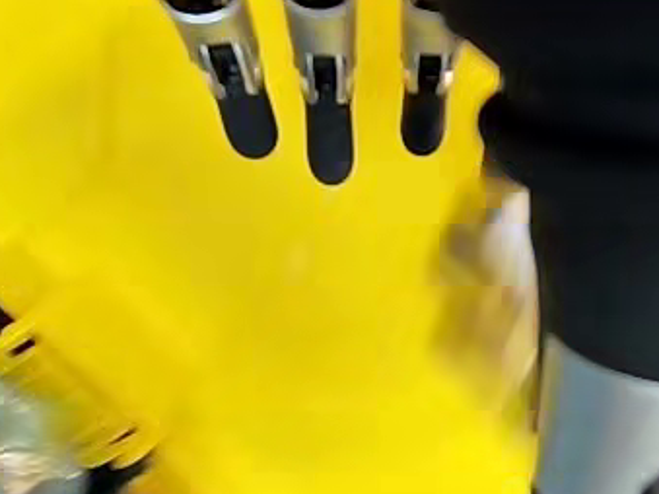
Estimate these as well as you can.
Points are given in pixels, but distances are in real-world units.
The distance from point column 105, row 306 to point column 572, row 370 is 24.6 centimeters.
The range from the camera to point column 24, row 401 is 23.2 centimeters.
Ranking point column 409, row 16 and point column 105, row 306 by depth, the farther comes out as point column 105, row 306.
Point column 572, row 370 has a depth from the camera of 8.0 centimeters.
Of the two, point column 658, row 345 and point column 278, row 391, the one nearest the camera is point column 658, row 345.
From where the picture was taken, point column 609, row 218 is about 5.9 centimeters away.
Measured point to point, point column 609, row 218 and point column 409, row 16 are 8.2 centimeters apart.
